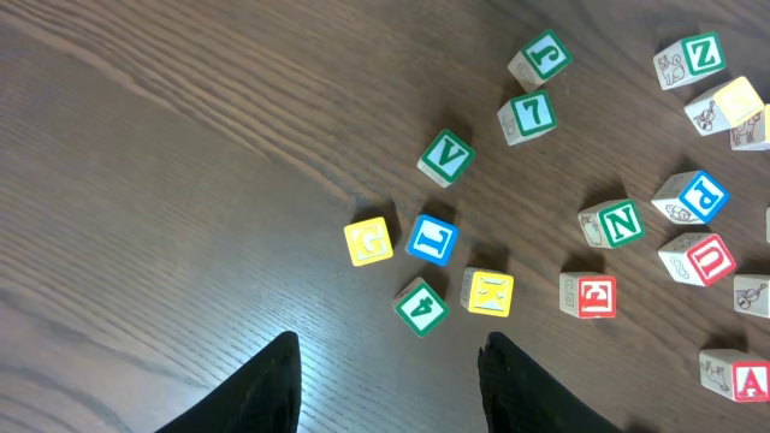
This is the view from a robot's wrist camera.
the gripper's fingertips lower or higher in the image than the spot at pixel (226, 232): lower
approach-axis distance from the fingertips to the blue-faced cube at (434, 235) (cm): 17.9
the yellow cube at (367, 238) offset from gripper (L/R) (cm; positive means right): -1.4
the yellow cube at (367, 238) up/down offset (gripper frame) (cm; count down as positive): 6.7
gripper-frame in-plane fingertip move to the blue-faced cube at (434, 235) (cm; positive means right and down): [3.4, 6.5]
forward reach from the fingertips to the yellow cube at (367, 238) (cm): 17.6
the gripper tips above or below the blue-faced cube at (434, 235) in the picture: below
